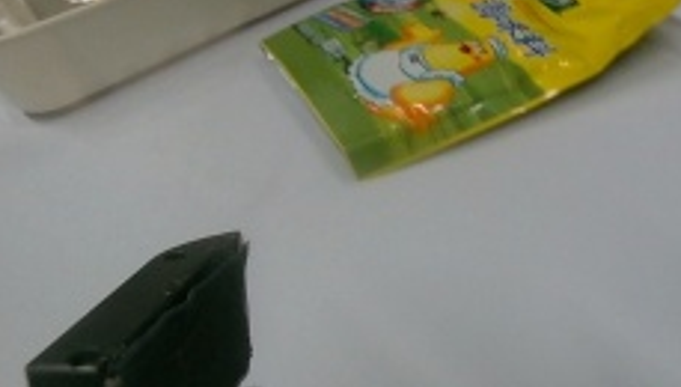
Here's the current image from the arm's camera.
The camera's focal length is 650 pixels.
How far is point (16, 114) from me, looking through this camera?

Approximately 0.38 meters

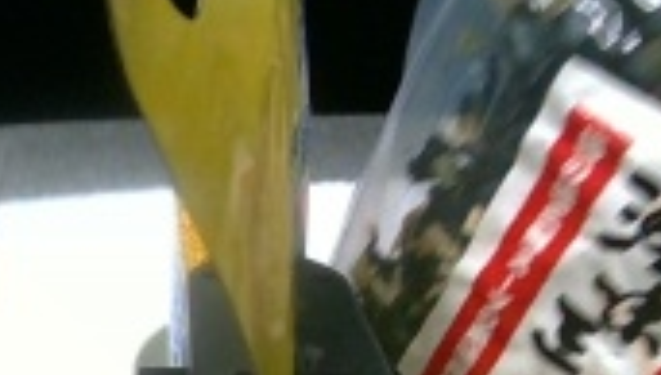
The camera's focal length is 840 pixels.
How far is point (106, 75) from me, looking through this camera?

Approximately 1.28 meters

